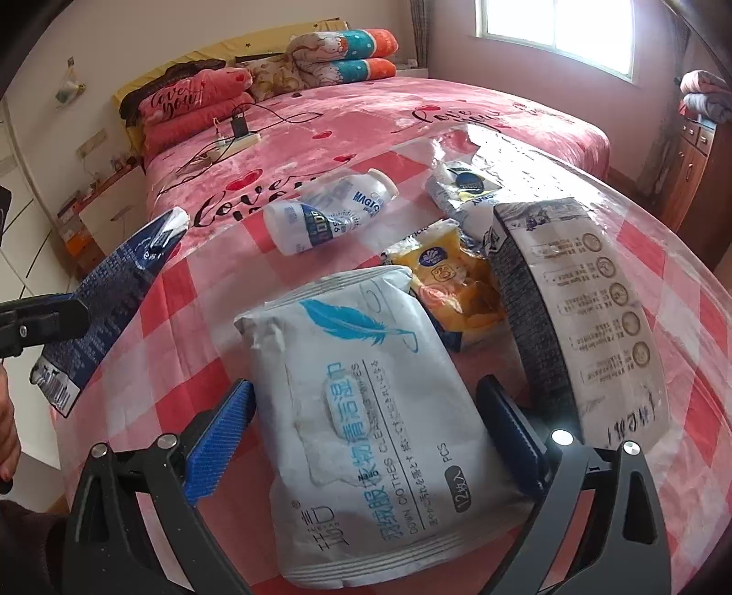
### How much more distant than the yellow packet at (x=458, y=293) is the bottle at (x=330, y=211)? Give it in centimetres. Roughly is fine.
4 centimetres.

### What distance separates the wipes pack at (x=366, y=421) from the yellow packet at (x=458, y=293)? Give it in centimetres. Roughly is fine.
8 centimetres.

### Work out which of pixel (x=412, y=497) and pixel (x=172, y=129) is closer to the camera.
Pixel (x=412, y=497).

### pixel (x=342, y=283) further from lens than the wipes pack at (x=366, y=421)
Yes.

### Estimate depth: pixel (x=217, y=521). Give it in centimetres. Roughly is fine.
9 centimetres.

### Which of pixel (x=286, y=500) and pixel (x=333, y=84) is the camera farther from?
Pixel (x=333, y=84).

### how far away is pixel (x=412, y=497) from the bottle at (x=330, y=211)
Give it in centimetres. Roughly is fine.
16 centimetres.

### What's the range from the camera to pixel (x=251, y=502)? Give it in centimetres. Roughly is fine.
9 centimetres.

